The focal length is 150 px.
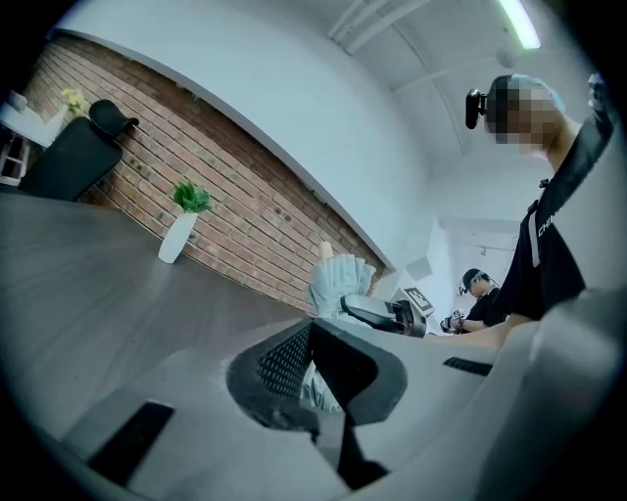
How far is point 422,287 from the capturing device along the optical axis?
1477mm

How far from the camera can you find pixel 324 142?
74.7cm

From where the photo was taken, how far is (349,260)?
23.8cm

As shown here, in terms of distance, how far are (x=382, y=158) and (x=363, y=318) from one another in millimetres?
1275

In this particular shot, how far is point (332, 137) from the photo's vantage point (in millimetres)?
769

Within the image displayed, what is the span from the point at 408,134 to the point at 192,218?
203.9cm

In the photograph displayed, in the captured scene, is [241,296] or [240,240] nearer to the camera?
[241,296]

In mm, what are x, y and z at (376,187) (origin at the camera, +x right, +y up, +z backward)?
(473, 455, -1009)

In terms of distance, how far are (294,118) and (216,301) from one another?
0.93 m

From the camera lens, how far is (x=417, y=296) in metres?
0.23

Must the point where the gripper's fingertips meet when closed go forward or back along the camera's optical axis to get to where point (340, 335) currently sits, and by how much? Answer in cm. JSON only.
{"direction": "back", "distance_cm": 2.9}

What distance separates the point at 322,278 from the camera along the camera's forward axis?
0.718 feet

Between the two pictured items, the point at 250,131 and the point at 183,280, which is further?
the point at 250,131

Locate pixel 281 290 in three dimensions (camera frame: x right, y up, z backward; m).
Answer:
(-0.193, -0.258, -0.876)

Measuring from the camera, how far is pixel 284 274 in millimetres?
873

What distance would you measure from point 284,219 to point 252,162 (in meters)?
0.36

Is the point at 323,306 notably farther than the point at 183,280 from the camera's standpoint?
No

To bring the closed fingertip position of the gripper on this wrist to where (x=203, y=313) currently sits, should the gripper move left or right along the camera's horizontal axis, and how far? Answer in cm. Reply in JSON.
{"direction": "left", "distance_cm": 30.2}

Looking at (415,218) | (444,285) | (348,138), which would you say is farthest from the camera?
(444,285)

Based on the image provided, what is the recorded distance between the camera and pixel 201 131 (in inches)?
20.83

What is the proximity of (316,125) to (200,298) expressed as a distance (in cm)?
99.6

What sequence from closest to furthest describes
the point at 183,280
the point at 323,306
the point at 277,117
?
1. the point at 323,306
2. the point at 183,280
3. the point at 277,117

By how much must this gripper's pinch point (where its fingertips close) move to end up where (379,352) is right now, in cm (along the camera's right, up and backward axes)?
(2.5, 0.1, 4.9)

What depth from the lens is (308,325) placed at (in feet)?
0.32

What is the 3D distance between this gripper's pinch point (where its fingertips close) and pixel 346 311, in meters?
0.08

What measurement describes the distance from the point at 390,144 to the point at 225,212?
4.607 feet

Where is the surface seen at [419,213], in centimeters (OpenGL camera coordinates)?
(113.5, 36.7, -135.7)
